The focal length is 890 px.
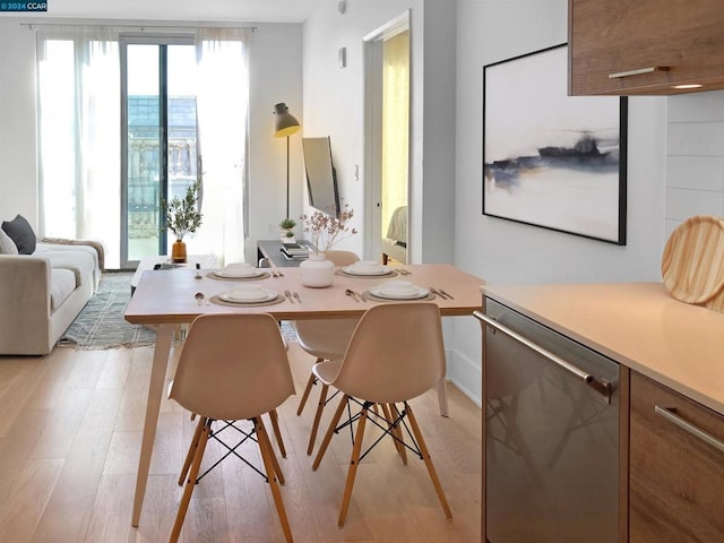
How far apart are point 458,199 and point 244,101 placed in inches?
211

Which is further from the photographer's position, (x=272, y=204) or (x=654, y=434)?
(x=272, y=204)

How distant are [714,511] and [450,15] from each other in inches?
150

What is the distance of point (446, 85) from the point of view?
4.90 metres

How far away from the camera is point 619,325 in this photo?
2055mm

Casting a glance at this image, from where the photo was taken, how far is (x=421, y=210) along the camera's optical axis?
495cm

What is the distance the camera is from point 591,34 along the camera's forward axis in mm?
2404

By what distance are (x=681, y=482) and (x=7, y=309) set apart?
4895mm

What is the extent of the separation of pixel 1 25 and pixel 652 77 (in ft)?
28.2

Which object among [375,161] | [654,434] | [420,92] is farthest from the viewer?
[375,161]

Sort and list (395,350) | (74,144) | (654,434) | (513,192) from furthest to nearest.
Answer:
(74,144) → (513,192) → (395,350) → (654,434)

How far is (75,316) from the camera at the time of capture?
22.4 ft

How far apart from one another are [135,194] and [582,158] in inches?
282

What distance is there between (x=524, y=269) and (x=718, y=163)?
5.35 ft

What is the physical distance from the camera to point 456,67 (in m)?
4.89

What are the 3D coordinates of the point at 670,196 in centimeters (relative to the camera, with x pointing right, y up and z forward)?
(95, 23, 273)

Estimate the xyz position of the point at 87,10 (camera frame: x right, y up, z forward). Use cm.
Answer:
(-274, 261, 885)

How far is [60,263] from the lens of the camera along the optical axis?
719 centimetres

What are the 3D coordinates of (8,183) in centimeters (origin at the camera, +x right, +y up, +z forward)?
(-377, 93, 944)

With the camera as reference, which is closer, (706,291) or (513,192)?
(706,291)

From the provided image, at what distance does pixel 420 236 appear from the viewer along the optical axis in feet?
16.3

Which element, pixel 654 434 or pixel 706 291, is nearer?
pixel 654 434

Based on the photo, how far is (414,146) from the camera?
5.04 meters
